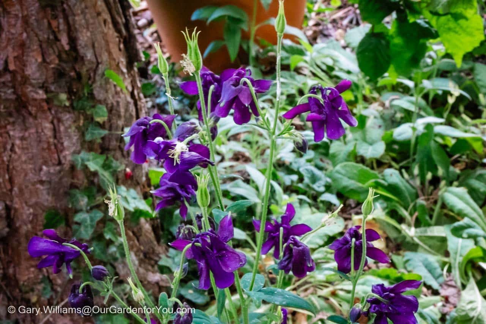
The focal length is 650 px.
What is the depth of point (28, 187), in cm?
66.3
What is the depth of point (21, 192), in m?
0.663
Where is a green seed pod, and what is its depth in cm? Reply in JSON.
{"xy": [161, 60], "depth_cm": 44.5}
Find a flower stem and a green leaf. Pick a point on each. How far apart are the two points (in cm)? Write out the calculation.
Flower stem: at (270, 162), depth: about 43.9 cm
Green leaf: at (281, 298), depth: about 45.0 cm
Gap across the image: about 9.5 cm
Depth gap = 45.0 - 43.9 = 1.1 cm
Total distance = sqrt(gap across the image^2 + depth gap^2) = sqrt(9.5^2 + 1.1^2) = 9.6 cm
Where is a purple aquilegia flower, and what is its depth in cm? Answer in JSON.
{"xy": [326, 112], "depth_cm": 44.0}
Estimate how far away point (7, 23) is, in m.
0.619
